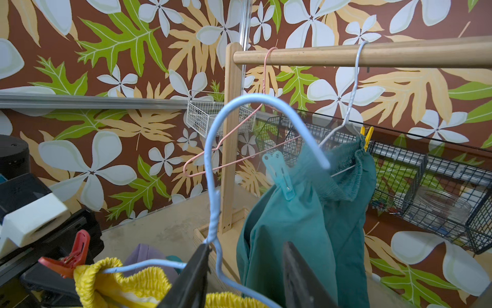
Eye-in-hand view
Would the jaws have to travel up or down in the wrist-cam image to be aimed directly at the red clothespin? Down
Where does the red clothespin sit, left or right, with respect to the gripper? Left
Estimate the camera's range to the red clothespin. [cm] About 16.6 centimetres
